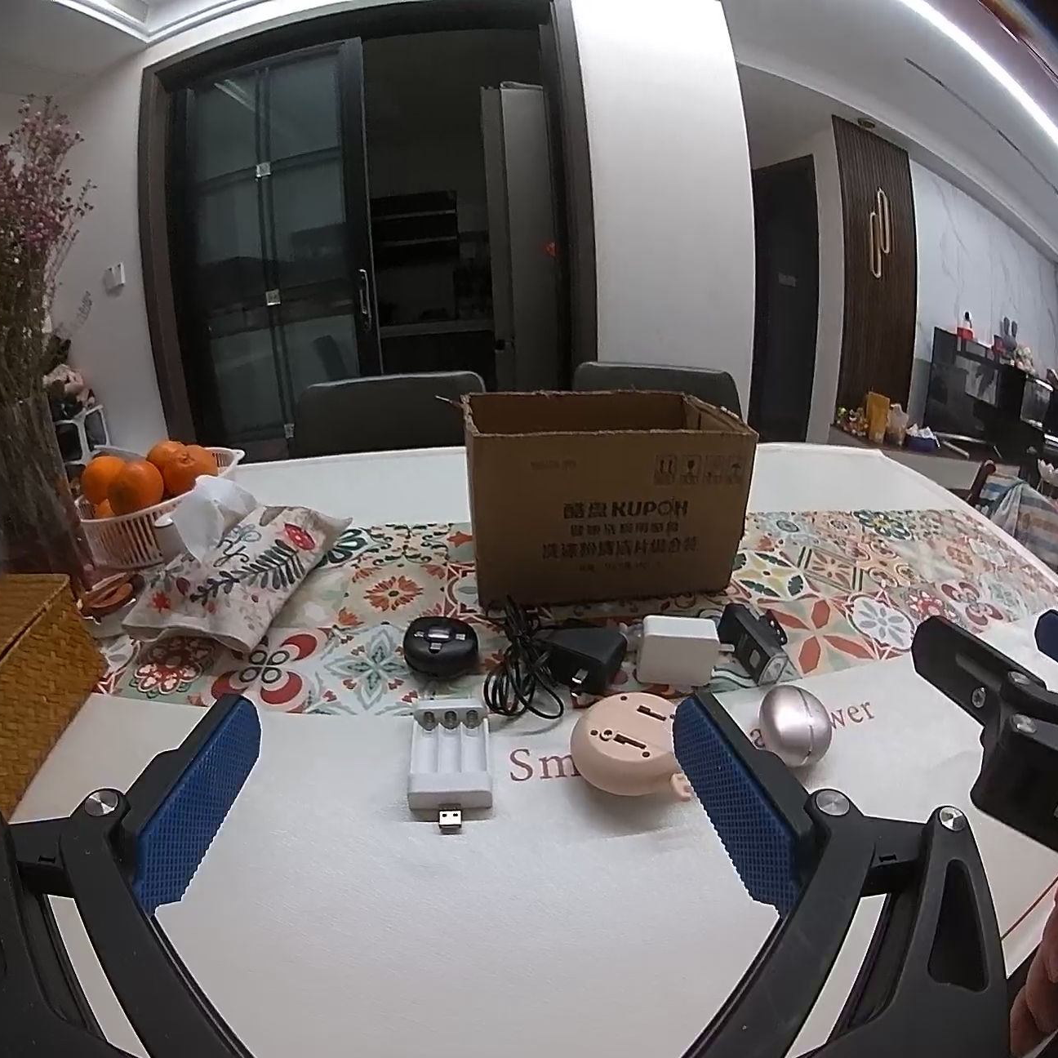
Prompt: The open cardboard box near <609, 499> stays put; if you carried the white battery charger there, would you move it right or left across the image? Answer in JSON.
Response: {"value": "right"}

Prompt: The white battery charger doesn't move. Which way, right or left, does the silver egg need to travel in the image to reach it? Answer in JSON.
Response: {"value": "left"}

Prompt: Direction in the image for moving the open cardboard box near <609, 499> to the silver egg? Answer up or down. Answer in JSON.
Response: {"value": "down"}

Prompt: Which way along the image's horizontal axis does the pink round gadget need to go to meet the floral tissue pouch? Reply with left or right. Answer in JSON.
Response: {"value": "left"}

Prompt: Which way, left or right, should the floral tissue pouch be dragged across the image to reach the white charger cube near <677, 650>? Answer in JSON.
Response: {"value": "right"}

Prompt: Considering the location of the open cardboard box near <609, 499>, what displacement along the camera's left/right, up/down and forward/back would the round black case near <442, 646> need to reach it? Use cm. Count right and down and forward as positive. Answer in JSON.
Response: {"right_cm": 12.4, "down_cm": -10.5, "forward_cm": 2.0}

